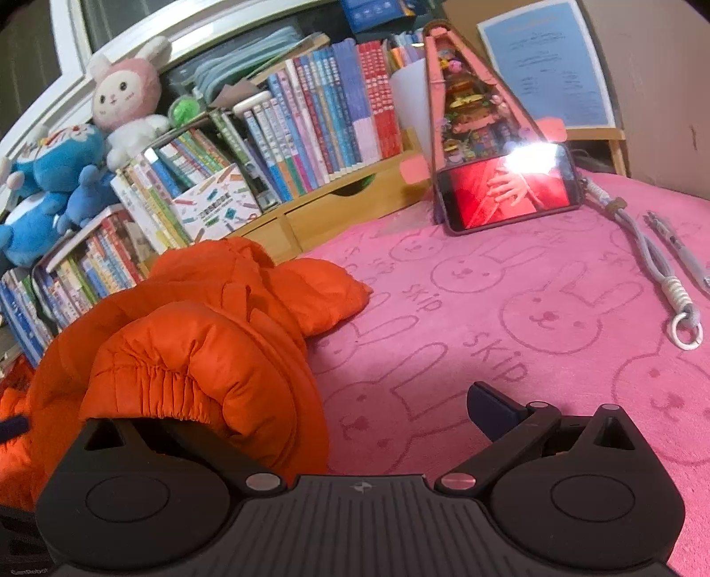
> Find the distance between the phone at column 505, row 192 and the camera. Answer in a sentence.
Seen from the camera, the phone at column 505, row 192 lies at a depth of 0.32 m.
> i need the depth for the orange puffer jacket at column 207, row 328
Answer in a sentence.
The estimated depth of the orange puffer jacket at column 207, row 328 from the camera is 0.09 m.
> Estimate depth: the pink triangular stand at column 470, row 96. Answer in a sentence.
The distance from the camera to the pink triangular stand at column 470, row 96 comes out to 0.31 m.
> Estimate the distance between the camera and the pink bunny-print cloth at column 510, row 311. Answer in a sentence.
By my estimate, the pink bunny-print cloth at column 510, row 311 is 0.21 m from the camera.
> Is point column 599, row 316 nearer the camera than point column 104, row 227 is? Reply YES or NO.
YES
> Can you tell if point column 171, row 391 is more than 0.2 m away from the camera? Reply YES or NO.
NO
